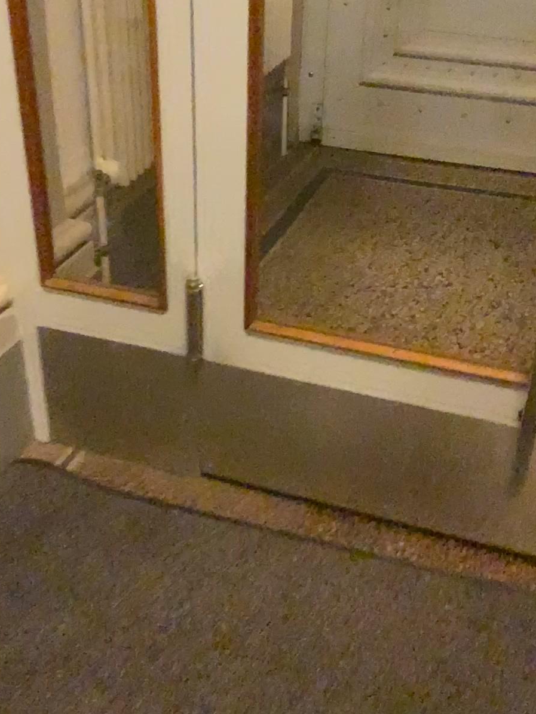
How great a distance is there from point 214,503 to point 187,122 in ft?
2.73

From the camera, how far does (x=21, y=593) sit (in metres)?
1.83

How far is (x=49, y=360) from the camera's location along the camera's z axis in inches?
83.0

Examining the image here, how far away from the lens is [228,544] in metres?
1.97

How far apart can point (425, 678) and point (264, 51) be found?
2649mm

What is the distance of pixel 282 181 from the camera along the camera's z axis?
3.75m

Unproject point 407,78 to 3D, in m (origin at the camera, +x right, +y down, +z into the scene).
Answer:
(0.56, -1.13, 3.83)

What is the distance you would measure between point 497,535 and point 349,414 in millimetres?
387

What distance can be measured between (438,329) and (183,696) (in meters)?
1.49

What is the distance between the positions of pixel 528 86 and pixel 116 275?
1872mm

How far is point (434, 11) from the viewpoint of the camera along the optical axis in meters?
3.68

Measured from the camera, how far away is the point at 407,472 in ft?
6.27

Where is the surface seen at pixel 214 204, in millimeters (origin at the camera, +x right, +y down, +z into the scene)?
(-99, -285, 1767)

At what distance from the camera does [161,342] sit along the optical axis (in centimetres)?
195

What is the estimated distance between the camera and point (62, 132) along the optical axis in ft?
7.91

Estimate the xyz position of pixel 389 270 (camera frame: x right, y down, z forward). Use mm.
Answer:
(397, -281, 3113)

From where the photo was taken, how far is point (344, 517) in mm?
2014
